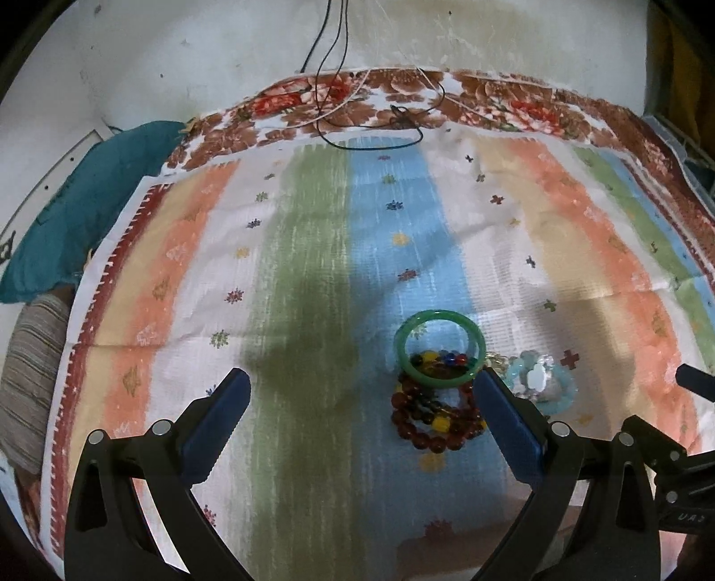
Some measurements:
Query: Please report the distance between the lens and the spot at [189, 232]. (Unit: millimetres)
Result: 360 millimetres or so.
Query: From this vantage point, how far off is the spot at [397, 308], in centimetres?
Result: I'd estimate 25 centimetres.
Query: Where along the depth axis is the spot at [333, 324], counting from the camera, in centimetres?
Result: Around 25 centimetres.
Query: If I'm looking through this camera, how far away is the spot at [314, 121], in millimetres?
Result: I'd estimate 517 millimetres.
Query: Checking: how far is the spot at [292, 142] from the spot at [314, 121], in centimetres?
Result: Around 9 centimetres, point to point.
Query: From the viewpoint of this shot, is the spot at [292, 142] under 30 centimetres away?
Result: no
